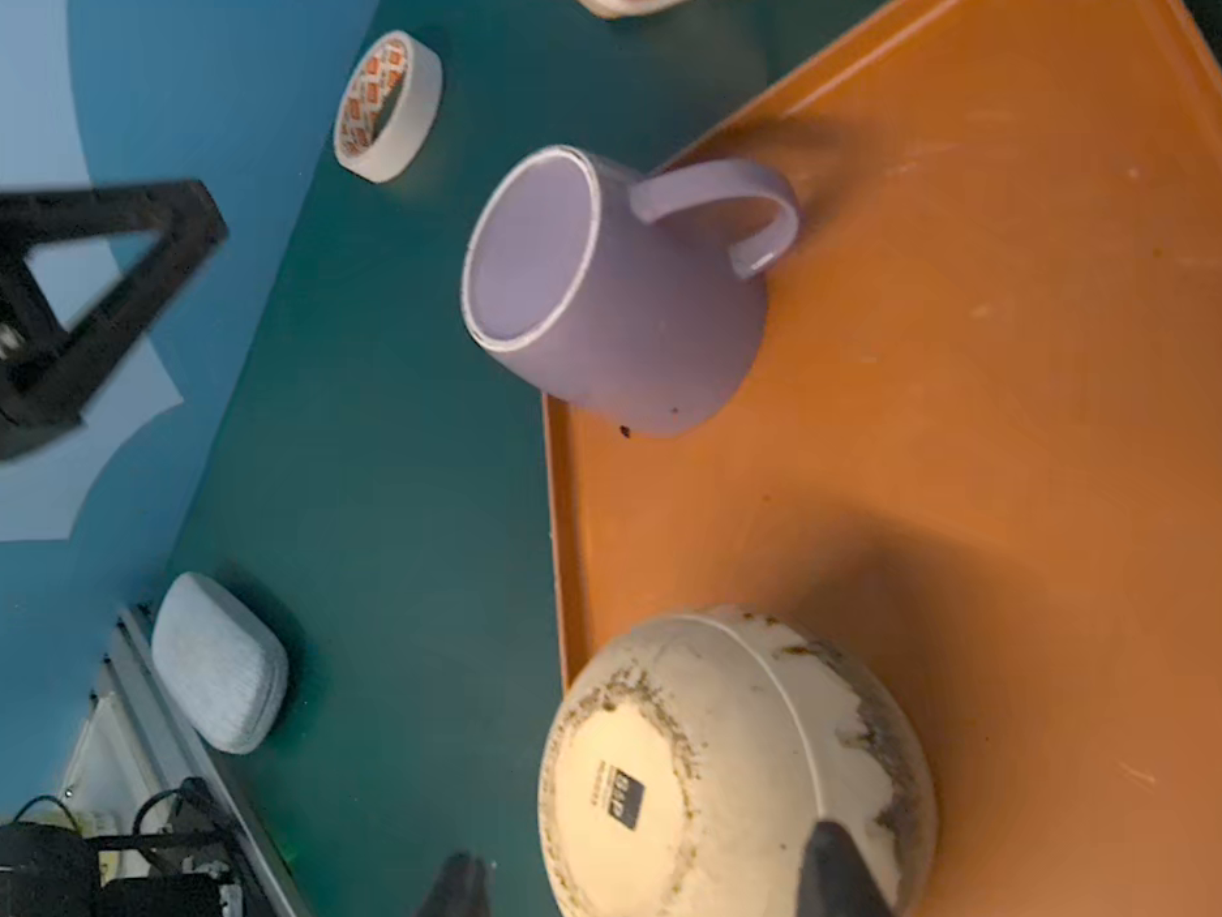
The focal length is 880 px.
Can you tell me which is farther away, the cream mug at pixel <724, 736> or the purple mug at pixel <611, 307>? Use a full sentence.
Answer: Comparing how far the cream mug at pixel <724, 736> and the purple mug at pixel <611, 307> are from the camera, the farther is the purple mug.
Ignore everything else; how wide is the purple mug at pixel <611, 307>, in cm? Use a full sentence.
Answer: The span of the purple mug at pixel <611, 307> from edge to edge is 8.0 cm.
Estimate, in the real 3D scene, the distance from the purple mug at pixel <611, 307> to the cream mug at pixel <724, 736>. Give it in cm. Use a full sentence.
Answer: Between the purple mug at pixel <611, 307> and the cream mug at pixel <724, 736>, the distance is 13.8 cm.
Compute the real length of the purple mug at pixel <611, 307>. Give it in cm. Use a full sentence.
Answer: From one end to the other, the purple mug at pixel <611, 307> is roughly 11.3 cm.
